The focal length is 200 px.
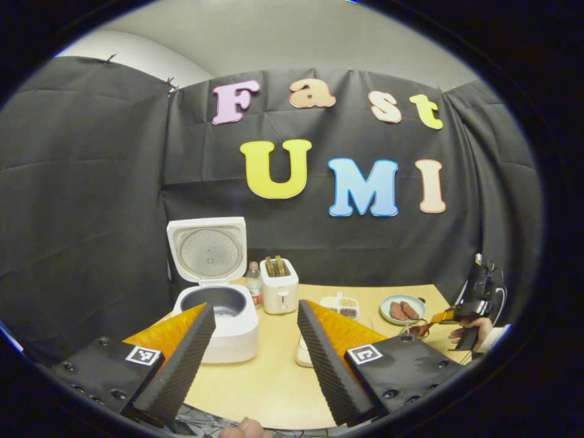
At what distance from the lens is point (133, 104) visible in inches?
25.88

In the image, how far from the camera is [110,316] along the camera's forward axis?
51.6 cm

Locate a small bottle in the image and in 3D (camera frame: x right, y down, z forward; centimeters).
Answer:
[252, 283], at (-14.7, 28.4, 70.6)

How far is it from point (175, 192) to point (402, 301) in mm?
1384

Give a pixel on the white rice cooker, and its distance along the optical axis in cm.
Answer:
(224, 328), 37.6 cm

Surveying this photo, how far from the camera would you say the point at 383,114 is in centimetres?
83.0

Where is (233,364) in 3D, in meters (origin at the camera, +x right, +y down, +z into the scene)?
(-0.141, 0.488, 0.398)

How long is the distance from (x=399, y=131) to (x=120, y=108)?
1538mm

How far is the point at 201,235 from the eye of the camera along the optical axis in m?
0.567

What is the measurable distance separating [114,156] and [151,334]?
1070 mm

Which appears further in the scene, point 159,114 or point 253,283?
point 159,114

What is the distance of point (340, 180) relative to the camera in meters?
0.941

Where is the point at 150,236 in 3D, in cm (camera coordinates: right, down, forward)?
(-80.0, 11.7, 89.2)

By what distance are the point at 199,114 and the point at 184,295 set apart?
1.172m

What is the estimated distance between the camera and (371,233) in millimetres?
956

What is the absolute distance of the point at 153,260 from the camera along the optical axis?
898 millimetres

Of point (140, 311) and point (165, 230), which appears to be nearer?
point (140, 311)

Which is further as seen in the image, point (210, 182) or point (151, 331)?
point (210, 182)

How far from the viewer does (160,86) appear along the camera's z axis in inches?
32.66
